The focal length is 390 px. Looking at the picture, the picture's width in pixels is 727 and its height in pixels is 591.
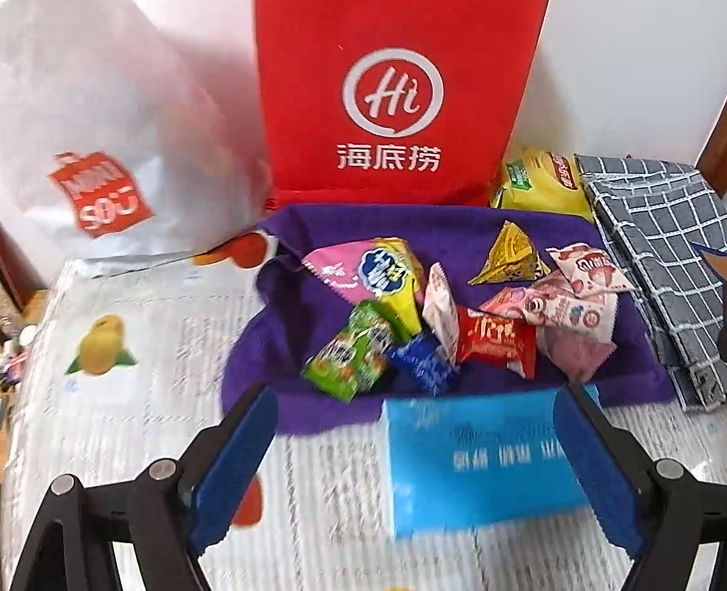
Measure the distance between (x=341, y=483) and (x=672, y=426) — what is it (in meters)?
0.298

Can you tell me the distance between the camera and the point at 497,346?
0.300m

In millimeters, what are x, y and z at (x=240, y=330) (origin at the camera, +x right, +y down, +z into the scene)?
(-109, 31, 335)

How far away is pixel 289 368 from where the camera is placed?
0.294 m

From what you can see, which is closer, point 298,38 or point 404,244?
point 298,38

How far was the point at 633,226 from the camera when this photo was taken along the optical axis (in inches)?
13.55

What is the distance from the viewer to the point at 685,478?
0.057m

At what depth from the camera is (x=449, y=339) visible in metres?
0.286

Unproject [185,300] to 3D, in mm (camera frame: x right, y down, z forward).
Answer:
(-171, 6, 350)

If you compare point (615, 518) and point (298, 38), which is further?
point (298, 38)

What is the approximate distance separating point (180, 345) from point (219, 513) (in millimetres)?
280

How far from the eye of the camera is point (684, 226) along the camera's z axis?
38.2 centimetres

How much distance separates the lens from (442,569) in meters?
0.217

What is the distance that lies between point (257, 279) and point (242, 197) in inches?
4.47

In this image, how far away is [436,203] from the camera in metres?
0.384

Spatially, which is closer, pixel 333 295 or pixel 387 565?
pixel 387 565

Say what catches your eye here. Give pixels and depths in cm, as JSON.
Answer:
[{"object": "yellow chip bag", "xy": [541, 187], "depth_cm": 40.2}, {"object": "white plastic bag", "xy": [96, 126], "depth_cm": 22.7}, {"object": "purple towel", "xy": [320, 408], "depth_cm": 25.9}, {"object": "green packet", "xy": [349, 354], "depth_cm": 26.9}, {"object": "table", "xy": [122, 414], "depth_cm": 27.8}, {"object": "snacks", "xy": [449, 315], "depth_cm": 28.7}]

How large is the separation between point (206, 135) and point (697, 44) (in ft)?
2.092
